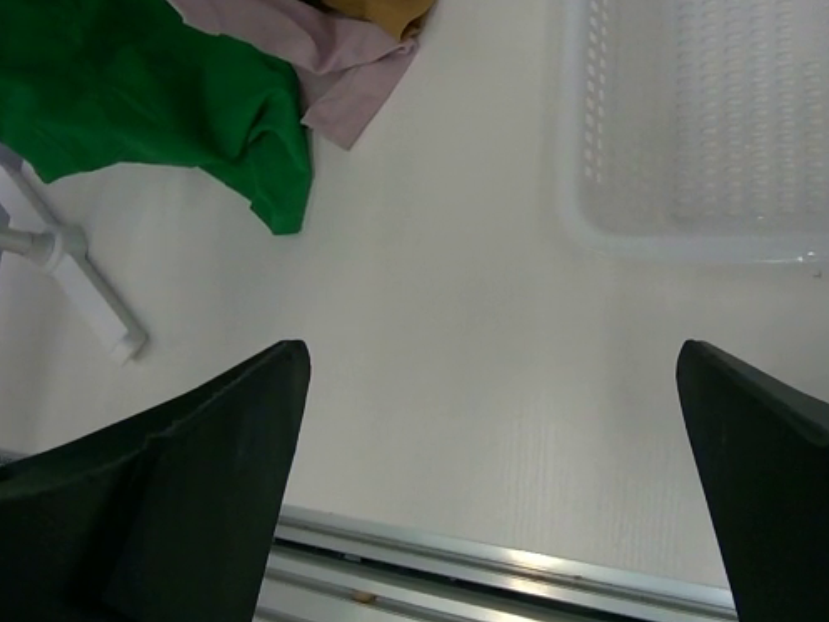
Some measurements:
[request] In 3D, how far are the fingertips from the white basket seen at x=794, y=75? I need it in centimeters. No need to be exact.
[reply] About 36cm from the white basket seen at x=794, y=75.
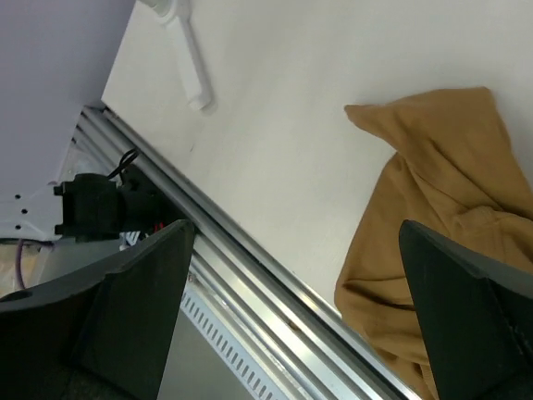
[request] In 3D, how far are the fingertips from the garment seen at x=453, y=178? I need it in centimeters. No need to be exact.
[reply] About 20cm from the garment seen at x=453, y=178.
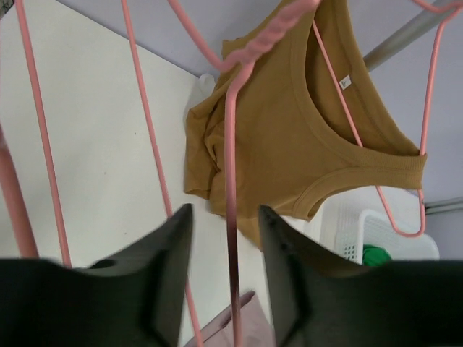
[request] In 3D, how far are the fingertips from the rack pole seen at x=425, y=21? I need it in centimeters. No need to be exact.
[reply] About 29cm from the rack pole seen at x=425, y=21.
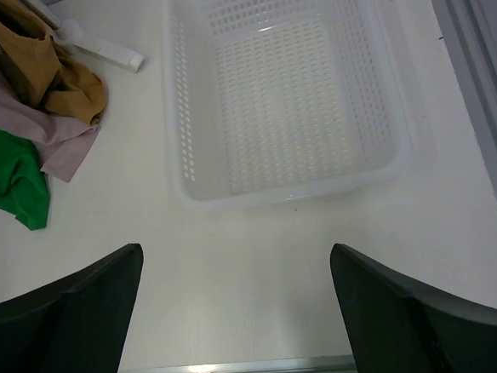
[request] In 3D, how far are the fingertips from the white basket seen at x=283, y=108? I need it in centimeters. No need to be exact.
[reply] About 39cm from the white basket seen at x=283, y=108.
